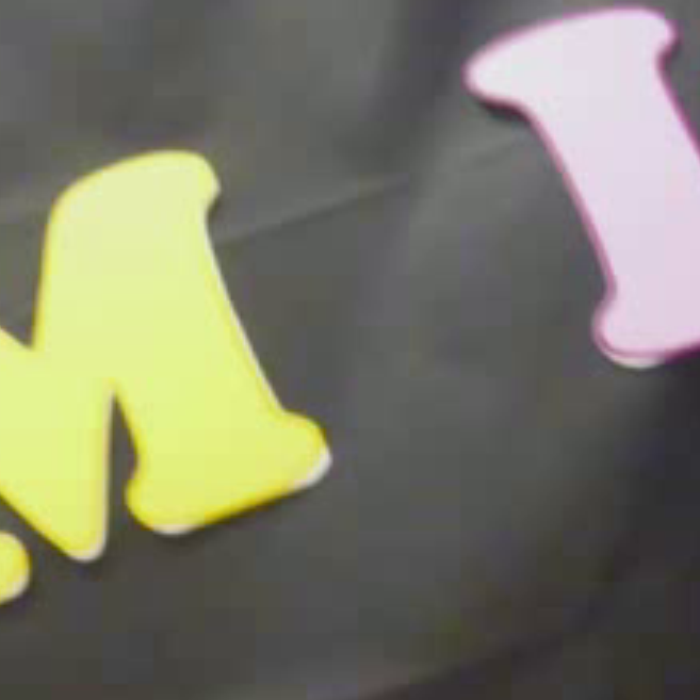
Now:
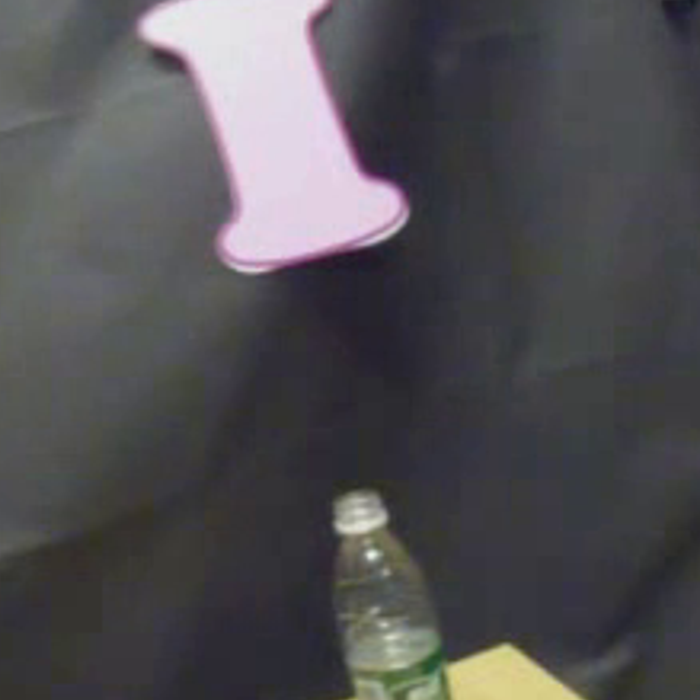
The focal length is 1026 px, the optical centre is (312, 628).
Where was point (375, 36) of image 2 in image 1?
out of view
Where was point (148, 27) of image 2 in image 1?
[477, 75]
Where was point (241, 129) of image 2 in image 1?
[603, 193]
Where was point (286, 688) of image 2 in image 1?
out of view
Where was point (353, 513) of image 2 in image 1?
out of view
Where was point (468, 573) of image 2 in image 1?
out of view
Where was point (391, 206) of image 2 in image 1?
out of view
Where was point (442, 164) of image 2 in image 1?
out of view
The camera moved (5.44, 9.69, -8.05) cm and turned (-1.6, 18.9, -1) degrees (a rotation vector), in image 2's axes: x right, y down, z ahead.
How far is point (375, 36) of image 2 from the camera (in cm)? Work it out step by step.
In image 1: out of view, so can't triangulate
Estimated depth: about 76.7 cm
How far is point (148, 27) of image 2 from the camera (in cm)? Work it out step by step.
In image 1: (477, 75)
Lens distortion: too large to triangulate
Estimated depth: about 72.7 cm
